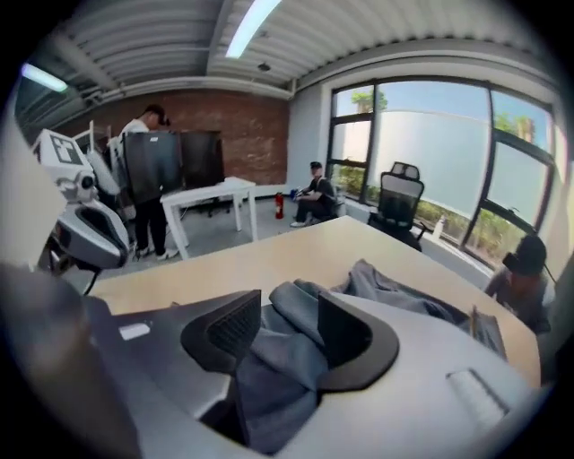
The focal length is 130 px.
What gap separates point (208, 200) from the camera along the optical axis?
2472 mm

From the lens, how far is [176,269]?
0.856 feet

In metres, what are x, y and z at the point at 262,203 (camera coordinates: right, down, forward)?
(-0.674, -0.527, 2.987)

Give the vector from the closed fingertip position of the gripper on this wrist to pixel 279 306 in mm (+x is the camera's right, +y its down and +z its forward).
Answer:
(-13, 70, 82)

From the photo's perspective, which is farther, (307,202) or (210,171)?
(307,202)

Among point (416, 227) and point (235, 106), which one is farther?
point (235, 106)

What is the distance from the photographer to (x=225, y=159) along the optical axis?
8.066 feet

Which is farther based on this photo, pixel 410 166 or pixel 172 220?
pixel 410 166

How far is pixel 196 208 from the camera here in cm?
246.6

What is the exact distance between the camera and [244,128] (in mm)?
2364

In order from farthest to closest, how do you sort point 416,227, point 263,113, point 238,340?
point 263,113 → point 416,227 → point 238,340

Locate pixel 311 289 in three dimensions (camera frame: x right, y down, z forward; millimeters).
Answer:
(34, 108, 219)

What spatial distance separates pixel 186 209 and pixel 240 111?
2.25 meters

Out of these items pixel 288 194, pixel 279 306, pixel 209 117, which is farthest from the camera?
pixel 288 194

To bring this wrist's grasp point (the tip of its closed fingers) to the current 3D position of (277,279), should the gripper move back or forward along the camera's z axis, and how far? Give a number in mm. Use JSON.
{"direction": "forward", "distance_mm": 167}

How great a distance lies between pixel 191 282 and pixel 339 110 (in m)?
3.14

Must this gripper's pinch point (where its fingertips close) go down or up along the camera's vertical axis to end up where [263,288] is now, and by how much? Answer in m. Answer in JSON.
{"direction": "down", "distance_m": 0.070}

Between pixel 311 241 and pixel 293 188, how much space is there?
3016mm

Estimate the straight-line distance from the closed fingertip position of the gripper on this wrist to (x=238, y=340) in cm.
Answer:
5.2

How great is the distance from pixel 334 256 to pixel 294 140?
10.496 ft

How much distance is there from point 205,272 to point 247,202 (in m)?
2.94

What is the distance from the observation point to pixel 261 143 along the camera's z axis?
8.847ft

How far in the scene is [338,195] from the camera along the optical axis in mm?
1921

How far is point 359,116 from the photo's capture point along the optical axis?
68.44 inches

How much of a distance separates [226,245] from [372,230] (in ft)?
5.01

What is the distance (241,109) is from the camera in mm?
2149

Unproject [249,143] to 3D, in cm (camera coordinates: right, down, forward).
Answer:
(-91.0, -177.3, 256.9)
